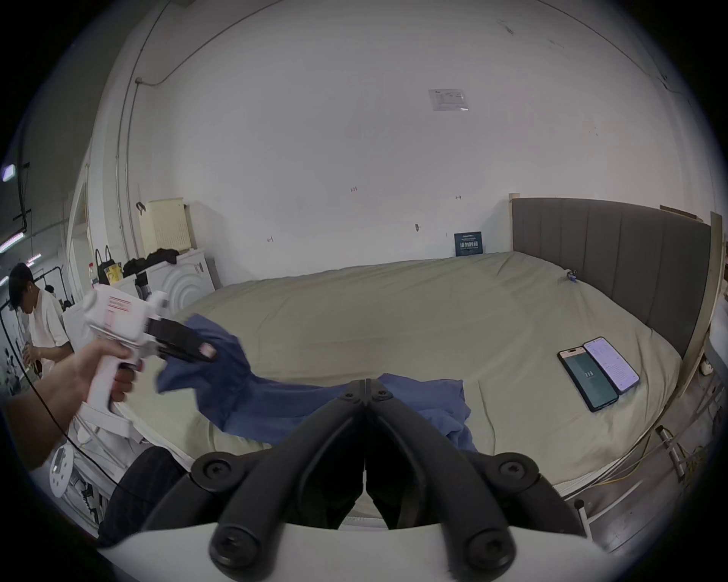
which of point <469, 155> and point <187, 196> does the camera see from farther away
=> Point <187, 196>.
I want the one farther from the camera, point <416, 326> or point <369, 246>.
=> Point <369, 246>.
How much is the distance from point <553, 324> to point <309, 190>?
=> ~1361 millimeters.
Order point <309, 190> and point <553, 324> by distance to the camera: which is closest?
=> Point <553, 324>.
Give me the depth of point <181, 302>.
=> ~1129 millimeters.
Any idea how far point <181, 302> is from point <416, 326>?
=> ~1507 millimeters.
